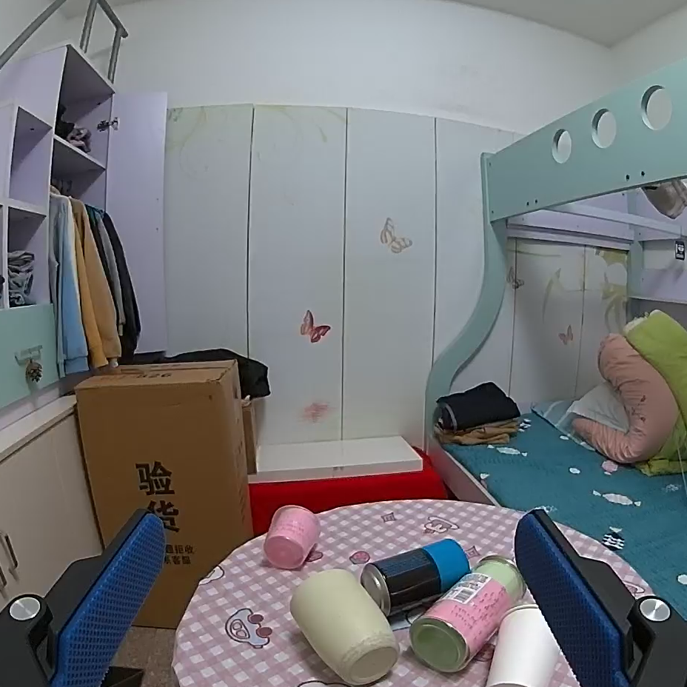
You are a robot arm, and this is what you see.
What's the pink cup at column 292, row 536's width in inches? Reply in plain English. Answer: 2.5 inches wide.
What distance is the white paper cup at column 521, row 658 from the camera at in inches? Reply in plain English. Answer: The camera is 12.4 inches from the white paper cup at column 521, row 658.
Kindly provide the distance between the cardboard box at column 169, row 473 and the pink cup at column 292, row 536. I need it in inches. Reply in plain English. Answer: roughly 29.2 inches
So which is further, the cardboard box or the red step? Reply in plain English. Answer: That's the red step.
I'd like to know which is nearer the camera: the cream cup at column 345, row 625 or the teal mattress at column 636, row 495. Reply in plain English. Answer: The cream cup is in front.
